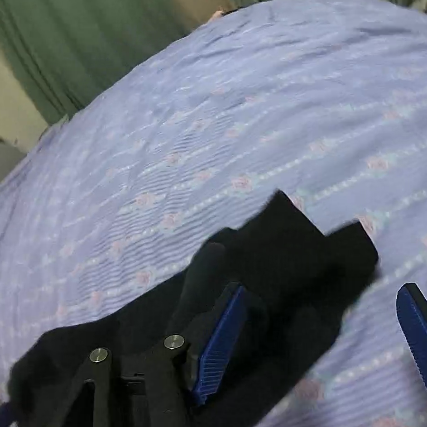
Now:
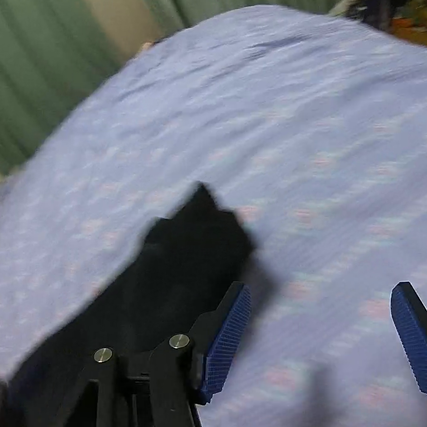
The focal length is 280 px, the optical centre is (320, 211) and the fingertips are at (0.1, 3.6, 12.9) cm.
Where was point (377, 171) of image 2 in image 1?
out of view
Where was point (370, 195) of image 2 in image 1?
out of view
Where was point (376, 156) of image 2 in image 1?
out of view
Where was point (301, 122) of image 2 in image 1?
[421, 128]
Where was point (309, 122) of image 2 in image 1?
out of view
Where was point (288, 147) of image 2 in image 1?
[410, 154]
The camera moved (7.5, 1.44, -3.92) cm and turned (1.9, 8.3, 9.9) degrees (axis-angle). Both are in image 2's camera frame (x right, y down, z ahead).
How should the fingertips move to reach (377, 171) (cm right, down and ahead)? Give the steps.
Match in image 1: out of view, so can't triangulate
Depth by eye ≈ 27.0 cm
Right of the camera = (x − centre x) × depth / focal length = (377 − 320) × 27.0 / 280 = 5.5 cm
Down from the camera = (y − centre y) × depth / focal length = (171 − 211) × 27.0 / 280 = -3.9 cm
From the fingertips = (right, down, depth) − fingertips = (5.5, -3.9, 27.0) − (0.1, 3.6, 12.9) = (5.4, -7.5, 14.1) cm
Is that point where the fingertips would close? no
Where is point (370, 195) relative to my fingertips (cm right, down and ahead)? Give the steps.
Match in image 1: out of view, so can't triangulate
Depth by eye ≈ 25.5 cm
Right of the camera = (x − centre x) × depth / focal length = (370 − 320) × 25.5 / 280 = 4.6 cm
Down from the camera = (y − centre y) × depth / focal length = (195 − 211) × 25.5 / 280 = -1.5 cm
From the fingertips = (right, down, depth) − fingertips = (4.6, -1.5, 25.5) − (0.1, 3.6, 12.9) = (4.5, -5.1, 12.6) cm
Is that point where the fingertips would close? no
